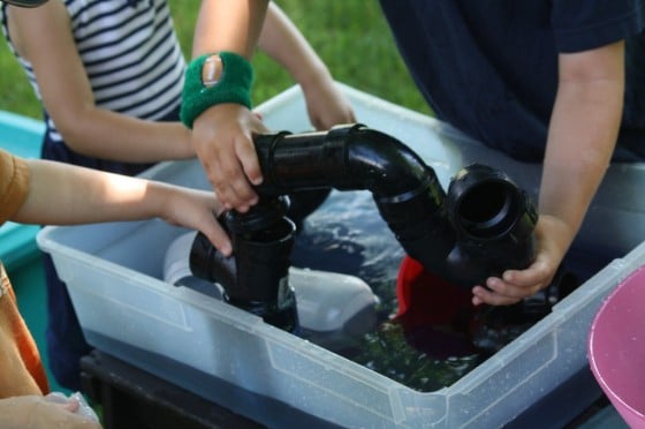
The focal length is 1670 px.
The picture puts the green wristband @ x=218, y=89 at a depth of 1.6 metres.
